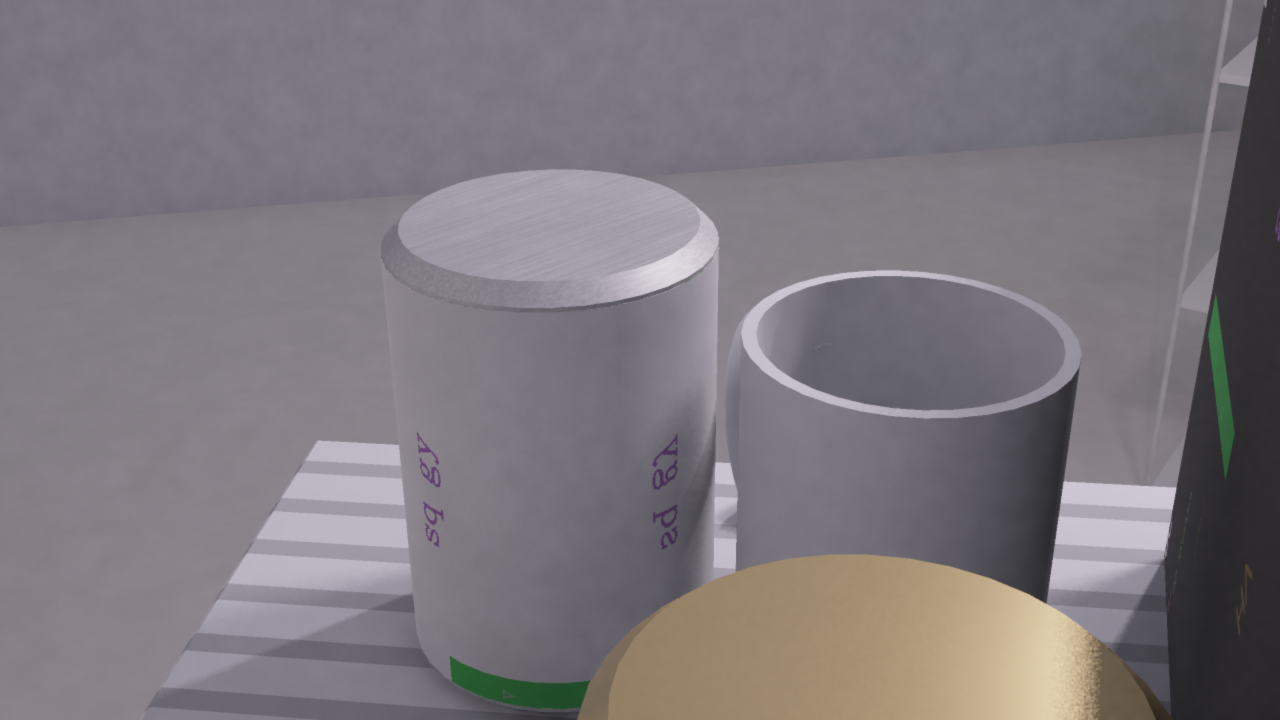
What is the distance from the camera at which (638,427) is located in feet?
1.024

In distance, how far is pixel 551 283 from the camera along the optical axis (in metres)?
0.295

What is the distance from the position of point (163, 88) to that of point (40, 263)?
1.435 ft

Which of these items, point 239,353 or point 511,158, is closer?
point 239,353

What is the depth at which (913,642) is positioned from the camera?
19.2 centimetres

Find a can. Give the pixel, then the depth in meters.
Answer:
[551, 421], 0.305 meters

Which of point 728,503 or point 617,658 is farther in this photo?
point 728,503

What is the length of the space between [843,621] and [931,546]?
0.090m

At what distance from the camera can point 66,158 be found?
10.099 ft

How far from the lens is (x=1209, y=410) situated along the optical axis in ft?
1.115

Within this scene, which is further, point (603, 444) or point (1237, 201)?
point (1237, 201)

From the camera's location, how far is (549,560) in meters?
0.321

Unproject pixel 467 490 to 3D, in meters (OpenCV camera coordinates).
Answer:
(-0.037, 0.028, 0.318)

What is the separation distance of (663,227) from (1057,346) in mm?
86

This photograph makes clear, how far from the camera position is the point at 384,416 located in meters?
2.367

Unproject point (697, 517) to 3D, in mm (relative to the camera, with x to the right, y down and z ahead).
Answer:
(13, 36, 338)

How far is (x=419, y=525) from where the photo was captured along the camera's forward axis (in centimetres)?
33.6

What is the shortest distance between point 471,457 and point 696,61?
3.025 meters
